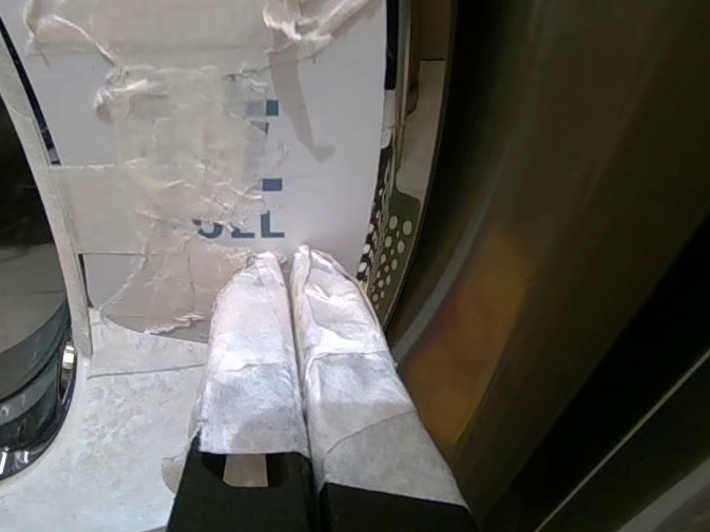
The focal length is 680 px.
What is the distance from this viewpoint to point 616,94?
0.143 m

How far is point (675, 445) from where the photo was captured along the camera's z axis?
0.250 meters

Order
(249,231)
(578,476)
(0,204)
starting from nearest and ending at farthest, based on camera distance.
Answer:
(249,231)
(0,204)
(578,476)

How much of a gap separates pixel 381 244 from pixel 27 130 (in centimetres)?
7.8

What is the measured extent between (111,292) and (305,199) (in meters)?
0.047

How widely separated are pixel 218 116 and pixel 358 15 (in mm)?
27

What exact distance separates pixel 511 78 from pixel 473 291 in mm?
68

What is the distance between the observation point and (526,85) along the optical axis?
13.6cm

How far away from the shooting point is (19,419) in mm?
221

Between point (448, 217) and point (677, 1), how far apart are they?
0.191 ft

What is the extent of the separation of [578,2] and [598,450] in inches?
8.14

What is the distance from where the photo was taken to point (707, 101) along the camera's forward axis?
6.08 inches

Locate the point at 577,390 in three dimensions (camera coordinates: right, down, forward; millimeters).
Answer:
(80, 46, 267)

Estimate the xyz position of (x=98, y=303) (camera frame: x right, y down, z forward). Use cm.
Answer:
(-5.6, 0.8, 14.1)

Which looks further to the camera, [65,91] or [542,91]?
[542,91]

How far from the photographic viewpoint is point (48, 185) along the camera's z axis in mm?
120

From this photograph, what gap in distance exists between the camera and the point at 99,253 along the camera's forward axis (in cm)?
13.1

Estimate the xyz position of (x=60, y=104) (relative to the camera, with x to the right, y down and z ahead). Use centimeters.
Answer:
(-5.0, -2.8, 10.9)

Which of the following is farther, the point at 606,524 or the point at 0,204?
the point at 606,524

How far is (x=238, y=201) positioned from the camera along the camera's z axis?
0.410 ft

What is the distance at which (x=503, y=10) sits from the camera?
0.400ft

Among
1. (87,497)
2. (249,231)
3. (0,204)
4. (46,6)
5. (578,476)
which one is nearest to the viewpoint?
(46,6)

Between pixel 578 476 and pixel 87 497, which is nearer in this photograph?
pixel 87 497
